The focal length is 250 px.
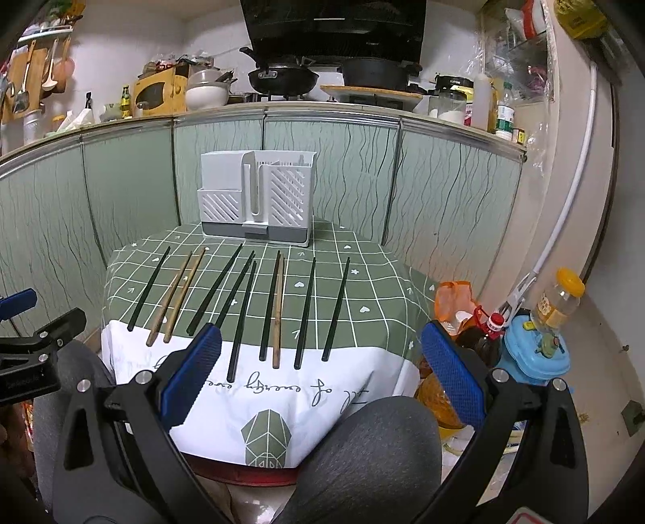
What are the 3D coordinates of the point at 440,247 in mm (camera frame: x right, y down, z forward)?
(408, -36, 770)

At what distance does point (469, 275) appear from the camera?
78.9 cm

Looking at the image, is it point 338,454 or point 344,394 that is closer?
point 338,454

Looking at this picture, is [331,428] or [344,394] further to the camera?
[344,394]

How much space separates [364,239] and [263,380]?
40.3 centimetres

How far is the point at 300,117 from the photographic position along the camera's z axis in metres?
0.701

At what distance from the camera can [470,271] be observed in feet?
2.566

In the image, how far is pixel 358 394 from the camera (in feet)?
0.821

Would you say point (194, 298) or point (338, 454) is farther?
point (194, 298)

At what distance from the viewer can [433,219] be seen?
73.4 centimetres

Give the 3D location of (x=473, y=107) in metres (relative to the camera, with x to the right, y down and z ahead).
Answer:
(0.516, -0.504, 0.601)

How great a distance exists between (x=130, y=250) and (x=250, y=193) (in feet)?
0.981

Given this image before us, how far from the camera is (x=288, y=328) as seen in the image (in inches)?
12.20

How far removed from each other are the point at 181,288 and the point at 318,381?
0.847ft

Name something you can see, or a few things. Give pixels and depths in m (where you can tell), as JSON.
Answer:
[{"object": "blue container", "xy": [536, 355]}, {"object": "green checked cloth", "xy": [379, 282], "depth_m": 0.412}, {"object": "white slotted utensil holder", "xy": [258, 198], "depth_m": 0.461}]

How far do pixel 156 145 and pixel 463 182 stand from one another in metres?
1.127

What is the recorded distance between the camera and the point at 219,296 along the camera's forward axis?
1.139 feet

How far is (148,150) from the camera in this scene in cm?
72.9
